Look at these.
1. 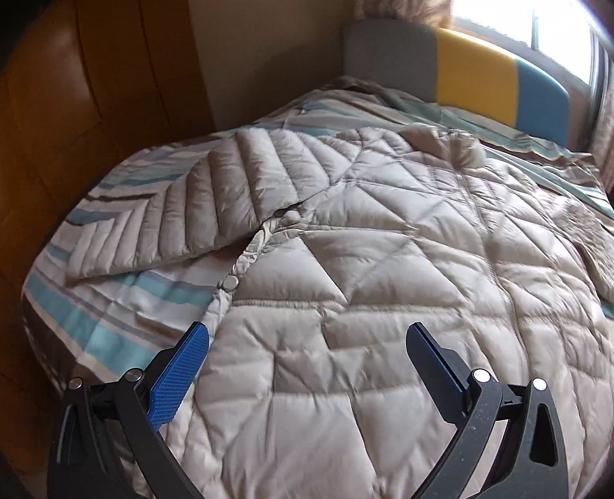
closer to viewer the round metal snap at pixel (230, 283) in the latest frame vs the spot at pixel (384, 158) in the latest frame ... the round metal snap at pixel (230, 283) in the latest frame
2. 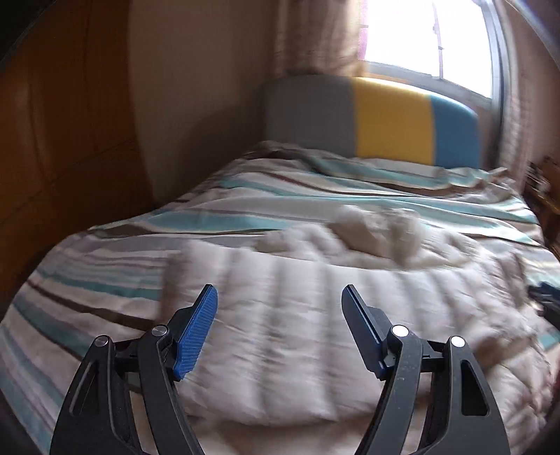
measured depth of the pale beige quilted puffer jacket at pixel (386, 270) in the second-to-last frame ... 196mm
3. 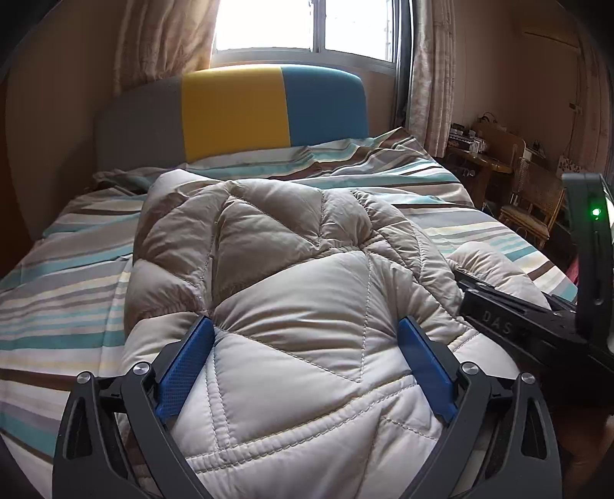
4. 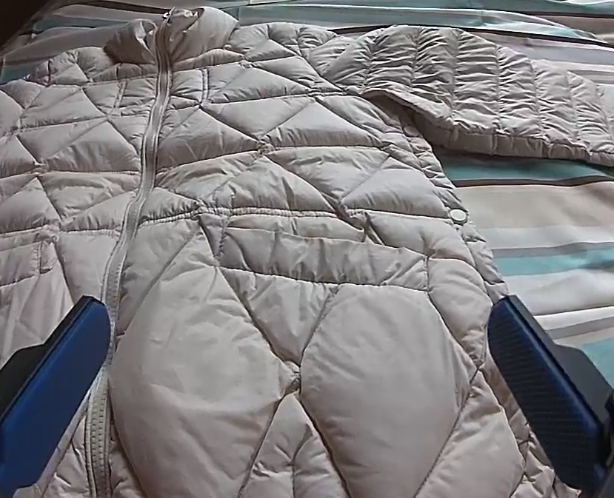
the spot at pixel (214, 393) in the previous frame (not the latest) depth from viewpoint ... 77mm
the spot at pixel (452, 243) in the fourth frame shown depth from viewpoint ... 321mm
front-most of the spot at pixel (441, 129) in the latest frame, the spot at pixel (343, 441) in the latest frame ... the spot at pixel (343, 441) in the latest frame
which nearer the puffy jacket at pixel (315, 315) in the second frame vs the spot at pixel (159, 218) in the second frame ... the puffy jacket at pixel (315, 315) in the second frame
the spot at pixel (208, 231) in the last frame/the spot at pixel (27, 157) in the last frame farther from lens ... the spot at pixel (27, 157) in the last frame
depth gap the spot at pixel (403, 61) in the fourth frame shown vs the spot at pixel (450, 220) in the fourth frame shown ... 115mm
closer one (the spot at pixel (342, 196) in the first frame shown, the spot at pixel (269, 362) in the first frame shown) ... the spot at pixel (269, 362) in the first frame shown
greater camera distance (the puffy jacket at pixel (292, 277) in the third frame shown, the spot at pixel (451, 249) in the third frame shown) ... the spot at pixel (451, 249) in the third frame shown
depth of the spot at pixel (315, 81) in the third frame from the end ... 767mm
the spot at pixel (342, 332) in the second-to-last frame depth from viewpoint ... 98mm
